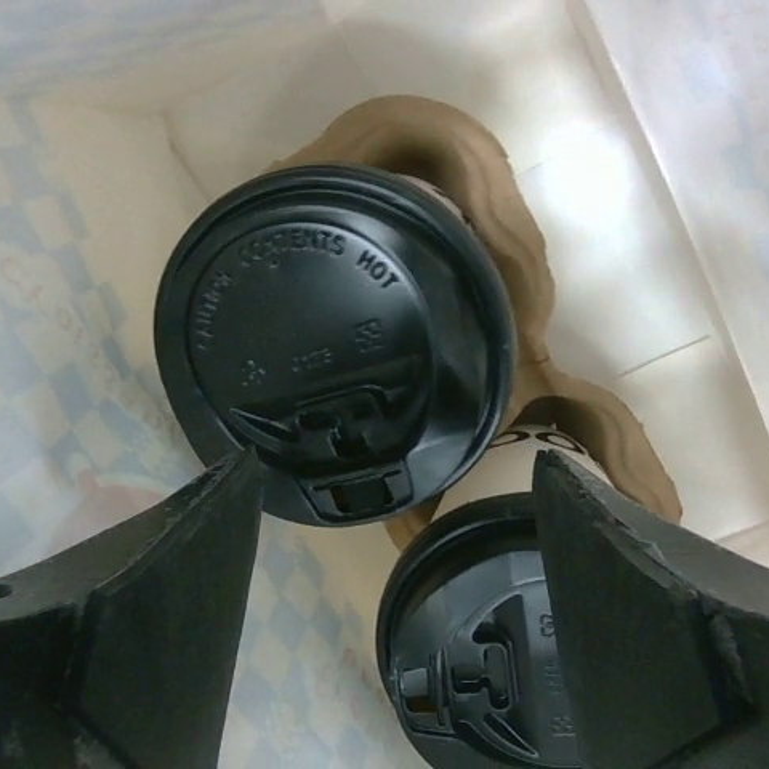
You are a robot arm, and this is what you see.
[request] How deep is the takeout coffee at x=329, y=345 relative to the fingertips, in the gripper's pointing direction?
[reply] roughly 2.3 centimetres
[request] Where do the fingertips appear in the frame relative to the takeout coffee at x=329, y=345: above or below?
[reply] below
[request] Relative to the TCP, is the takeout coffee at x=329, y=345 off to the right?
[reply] no
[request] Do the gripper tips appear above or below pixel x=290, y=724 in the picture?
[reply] above
